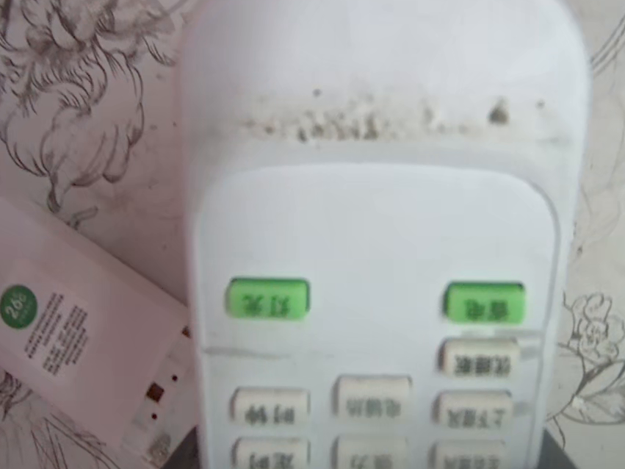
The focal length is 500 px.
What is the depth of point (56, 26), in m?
0.208
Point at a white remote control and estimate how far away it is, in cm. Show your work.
Location: (376, 215)
Opposite edges: (188, 284), (563, 284)
Span in pixels = 563 − 188 = 375 px
Actual span ≈ 5.3 cm
Distance from the camera = focal length × actual span ÷ span in pixels = 500 × 5.3 ÷ 375 = 7.1 cm
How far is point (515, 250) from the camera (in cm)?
6.8
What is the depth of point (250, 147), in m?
0.064
